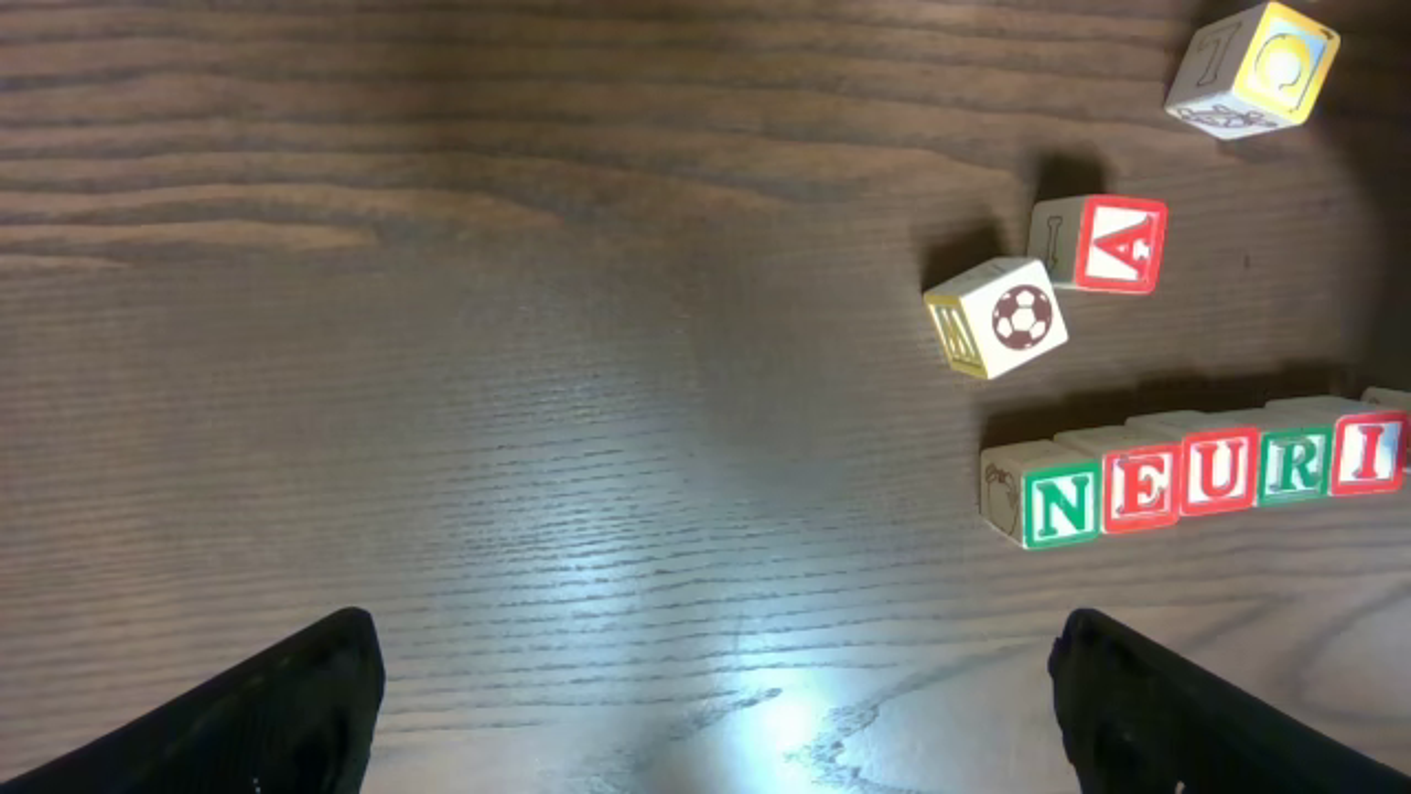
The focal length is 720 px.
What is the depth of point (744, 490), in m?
0.262
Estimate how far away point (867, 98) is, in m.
0.244
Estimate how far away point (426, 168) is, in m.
0.230
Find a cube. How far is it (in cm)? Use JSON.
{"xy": [1257, 65], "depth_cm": 22.7}
